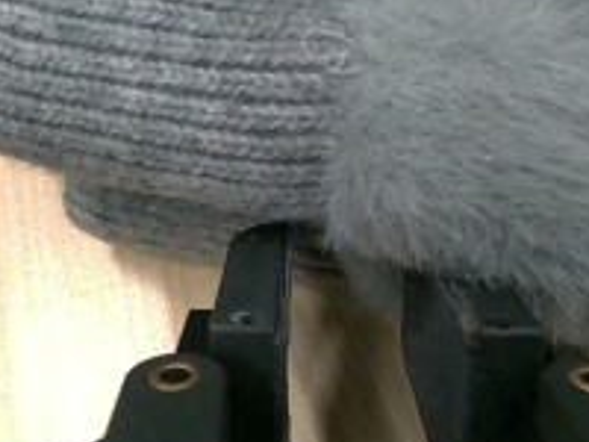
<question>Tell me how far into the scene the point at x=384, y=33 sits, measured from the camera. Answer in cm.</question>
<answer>10.5</answer>
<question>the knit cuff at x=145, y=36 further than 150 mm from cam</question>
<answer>no</answer>
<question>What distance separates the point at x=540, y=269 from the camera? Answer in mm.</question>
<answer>80</answer>
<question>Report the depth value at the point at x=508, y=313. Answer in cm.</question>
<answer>7.5</answer>
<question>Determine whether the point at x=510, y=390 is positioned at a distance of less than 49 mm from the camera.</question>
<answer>no</answer>
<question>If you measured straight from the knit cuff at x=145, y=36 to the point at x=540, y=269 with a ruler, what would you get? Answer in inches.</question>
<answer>2.7</answer>
